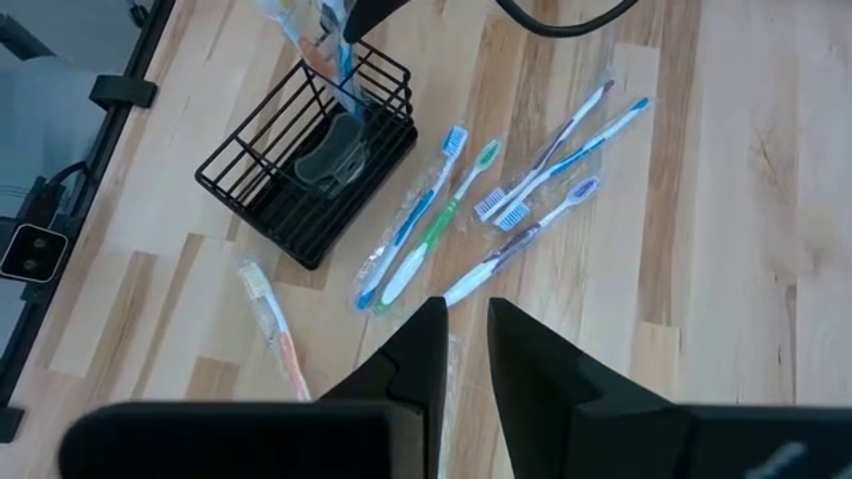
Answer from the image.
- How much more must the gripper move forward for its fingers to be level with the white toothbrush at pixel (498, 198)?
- Looks like 27.2 cm.
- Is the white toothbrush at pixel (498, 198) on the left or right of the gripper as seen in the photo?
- It's right for the white toothbrush at pixel (498, 198).
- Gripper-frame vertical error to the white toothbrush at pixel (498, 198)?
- Move 4.3 cm down.
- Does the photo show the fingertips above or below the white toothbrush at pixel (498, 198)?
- The fingertips appear below the white toothbrush at pixel (498, 198) in the photo.
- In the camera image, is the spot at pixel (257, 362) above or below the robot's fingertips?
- In the camera image, the spot at pixel (257, 362) is below the robot's fingertips.
